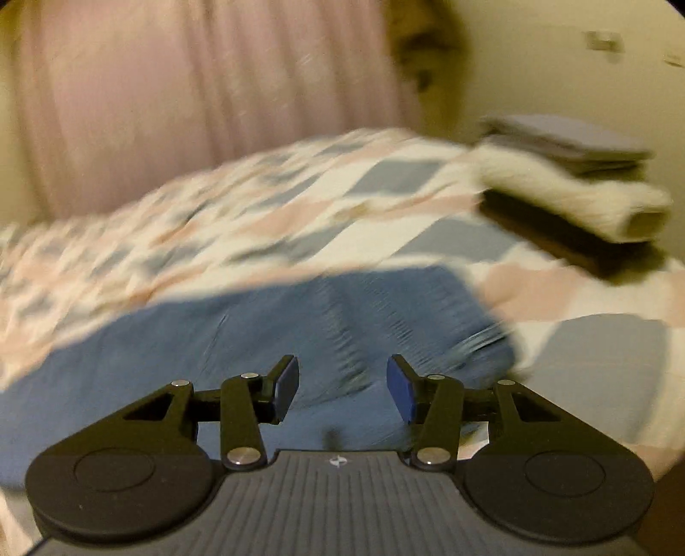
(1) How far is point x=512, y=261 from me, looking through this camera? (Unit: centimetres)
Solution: Point x=512, y=261 sits about 35.4cm away.
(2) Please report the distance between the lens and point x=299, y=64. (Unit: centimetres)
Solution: Around 153.3cm.
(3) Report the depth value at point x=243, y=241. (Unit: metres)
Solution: Approximately 0.540m.
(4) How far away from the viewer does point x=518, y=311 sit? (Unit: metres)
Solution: That's 0.276m.
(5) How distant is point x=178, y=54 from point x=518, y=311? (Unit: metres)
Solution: Roughly 2.083m.
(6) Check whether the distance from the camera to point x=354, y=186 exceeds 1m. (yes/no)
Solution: no
